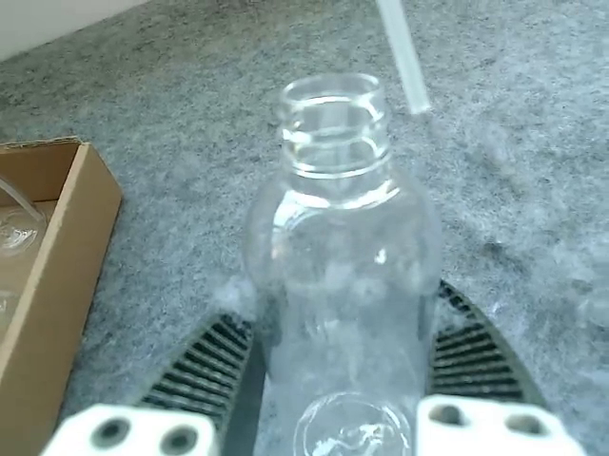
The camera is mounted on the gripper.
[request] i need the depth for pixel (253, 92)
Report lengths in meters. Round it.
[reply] Pixel (253, 92) sits about 0.29 meters away.
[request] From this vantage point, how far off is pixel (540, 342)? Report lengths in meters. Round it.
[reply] Somewhere near 0.17 meters.
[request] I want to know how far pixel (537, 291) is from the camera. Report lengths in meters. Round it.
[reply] The depth is 0.19 meters.
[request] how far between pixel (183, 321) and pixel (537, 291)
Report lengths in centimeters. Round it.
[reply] It comes to 16 centimeters.
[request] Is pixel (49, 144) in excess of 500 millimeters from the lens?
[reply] No.
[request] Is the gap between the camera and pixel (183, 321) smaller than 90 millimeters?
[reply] No.
